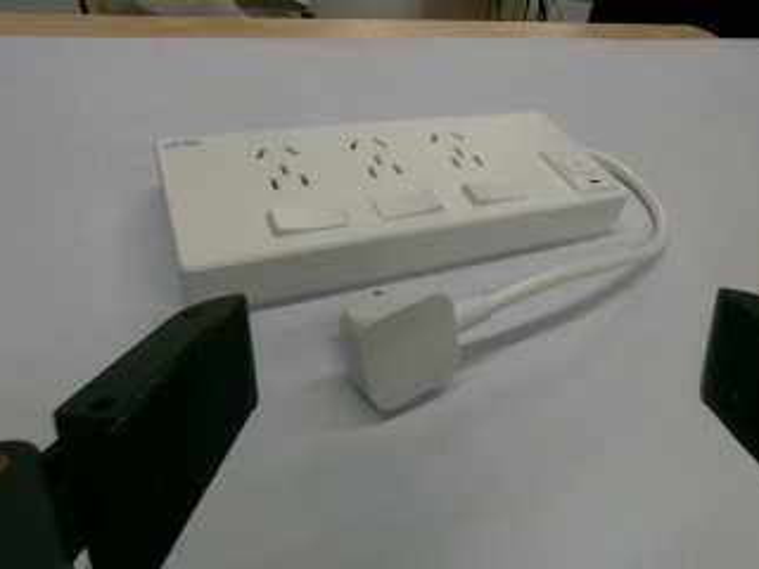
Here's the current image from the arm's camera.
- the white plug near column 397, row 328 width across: 3.8 cm.
